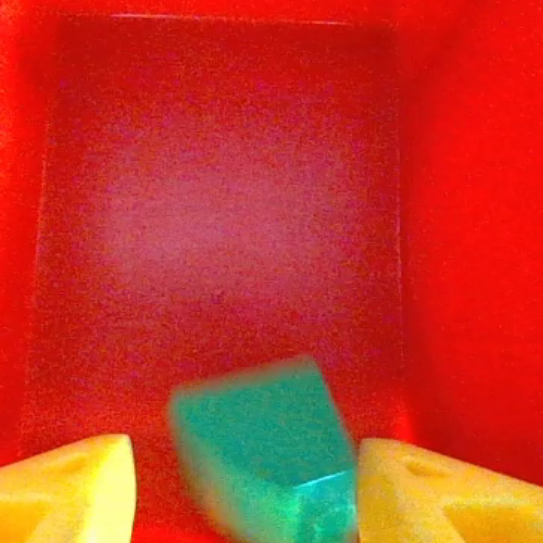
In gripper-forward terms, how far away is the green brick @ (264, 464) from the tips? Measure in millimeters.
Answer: 12 mm
